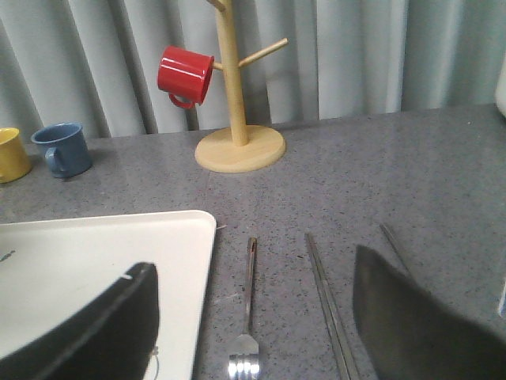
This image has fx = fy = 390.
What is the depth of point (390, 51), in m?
0.652
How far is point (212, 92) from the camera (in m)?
0.707
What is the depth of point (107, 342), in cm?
8.0
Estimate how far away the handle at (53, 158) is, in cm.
60.0
